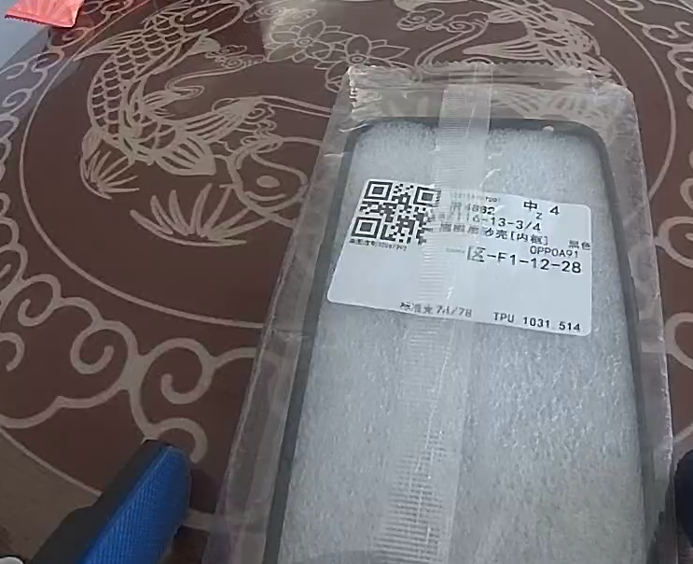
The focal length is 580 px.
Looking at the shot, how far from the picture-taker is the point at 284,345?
0.133 metres

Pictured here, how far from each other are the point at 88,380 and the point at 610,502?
0.126m

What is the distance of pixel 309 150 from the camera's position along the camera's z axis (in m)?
0.177

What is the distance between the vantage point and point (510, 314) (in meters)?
0.126

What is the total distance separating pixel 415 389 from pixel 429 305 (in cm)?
2.1

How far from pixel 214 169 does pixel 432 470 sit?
0.117m

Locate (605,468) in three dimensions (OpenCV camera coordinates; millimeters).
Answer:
(51, 38, 102)

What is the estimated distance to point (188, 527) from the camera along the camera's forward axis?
113mm

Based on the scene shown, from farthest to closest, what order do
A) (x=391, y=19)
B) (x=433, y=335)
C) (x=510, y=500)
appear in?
1. (x=391, y=19)
2. (x=433, y=335)
3. (x=510, y=500)

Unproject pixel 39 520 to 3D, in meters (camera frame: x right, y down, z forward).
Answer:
(-0.076, 0.056, 0.116)

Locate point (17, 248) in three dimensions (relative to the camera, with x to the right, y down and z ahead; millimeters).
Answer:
(-111, -11, 169)

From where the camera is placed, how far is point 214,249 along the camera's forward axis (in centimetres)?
15.8

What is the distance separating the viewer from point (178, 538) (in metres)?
0.112

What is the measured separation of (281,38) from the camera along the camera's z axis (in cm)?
22.2

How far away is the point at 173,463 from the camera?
0.107 m

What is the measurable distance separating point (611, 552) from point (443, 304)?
6.6cm

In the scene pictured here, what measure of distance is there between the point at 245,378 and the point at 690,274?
0.119m

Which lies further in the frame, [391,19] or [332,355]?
[391,19]

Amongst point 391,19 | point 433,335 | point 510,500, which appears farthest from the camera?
point 391,19

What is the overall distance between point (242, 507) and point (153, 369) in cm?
4.4

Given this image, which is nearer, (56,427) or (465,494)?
(465,494)

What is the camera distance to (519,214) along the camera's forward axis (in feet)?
0.468
